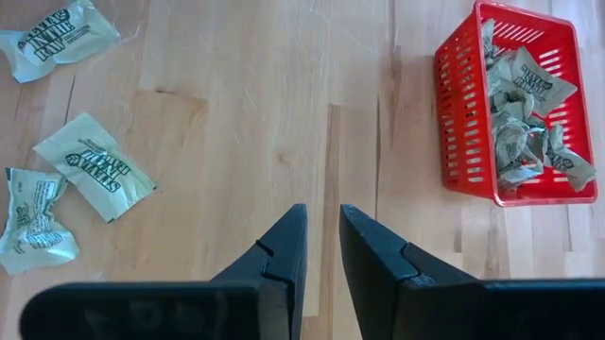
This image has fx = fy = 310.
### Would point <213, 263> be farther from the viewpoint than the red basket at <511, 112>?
No

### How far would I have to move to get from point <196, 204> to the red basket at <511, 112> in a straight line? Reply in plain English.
The direct distance between point <196, 204> and the red basket at <511, 112> works out to 255 millimetres.

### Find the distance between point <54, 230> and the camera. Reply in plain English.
Point <54, 230> has a depth from the camera of 165 millimetres.

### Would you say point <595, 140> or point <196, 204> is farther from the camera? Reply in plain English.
Between point <595, 140> and point <196, 204>, the greater distance from the camera belongs to point <595, 140>.

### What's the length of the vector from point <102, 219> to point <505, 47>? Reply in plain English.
The distance of point <102, 219> from point <505, 47> is about 345 millimetres.

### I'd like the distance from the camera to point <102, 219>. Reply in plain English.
The estimated depth of point <102, 219> from the camera is 178 millimetres.

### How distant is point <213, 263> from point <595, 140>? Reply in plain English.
A string stretched from point <595, 140> to point <213, 263> would measure 423 millimetres.

